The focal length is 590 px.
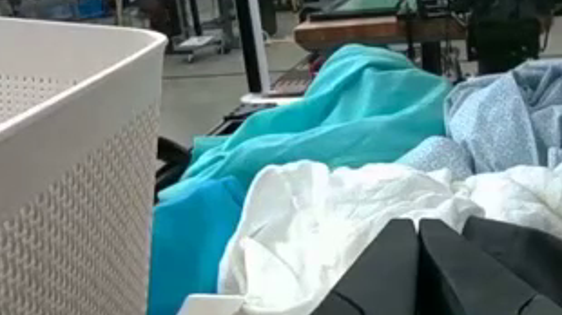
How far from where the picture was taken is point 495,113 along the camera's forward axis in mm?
459

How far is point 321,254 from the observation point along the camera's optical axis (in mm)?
349

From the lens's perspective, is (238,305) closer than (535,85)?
Yes

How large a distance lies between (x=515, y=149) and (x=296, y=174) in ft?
0.572

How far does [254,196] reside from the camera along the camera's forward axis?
0.419 metres

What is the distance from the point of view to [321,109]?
0.653 metres

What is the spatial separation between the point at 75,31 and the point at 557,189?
290 mm

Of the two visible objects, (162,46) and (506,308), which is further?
(162,46)

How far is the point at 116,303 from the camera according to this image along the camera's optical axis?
10.05 inches

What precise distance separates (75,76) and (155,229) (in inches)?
7.45

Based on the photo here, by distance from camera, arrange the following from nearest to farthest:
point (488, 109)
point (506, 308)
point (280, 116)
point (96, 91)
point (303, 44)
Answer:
point (506, 308)
point (96, 91)
point (488, 109)
point (280, 116)
point (303, 44)

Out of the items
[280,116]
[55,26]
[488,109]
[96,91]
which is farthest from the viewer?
[280,116]

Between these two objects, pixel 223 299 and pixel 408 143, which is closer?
pixel 223 299

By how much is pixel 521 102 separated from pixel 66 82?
335 mm

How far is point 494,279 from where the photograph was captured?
75 mm

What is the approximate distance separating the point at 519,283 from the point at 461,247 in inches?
0.56

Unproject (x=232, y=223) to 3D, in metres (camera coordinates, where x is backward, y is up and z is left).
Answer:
(-0.457, -0.050, 0.034)

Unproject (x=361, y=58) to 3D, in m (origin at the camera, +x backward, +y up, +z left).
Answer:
(-0.665, 0.113, -0.094)

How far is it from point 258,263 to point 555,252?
0.574 feet

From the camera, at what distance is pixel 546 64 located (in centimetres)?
49.3

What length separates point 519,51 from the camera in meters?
0.652

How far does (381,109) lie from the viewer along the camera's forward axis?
1.998 ft

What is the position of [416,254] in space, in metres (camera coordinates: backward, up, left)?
(-0.087, -0.015, -0.021)
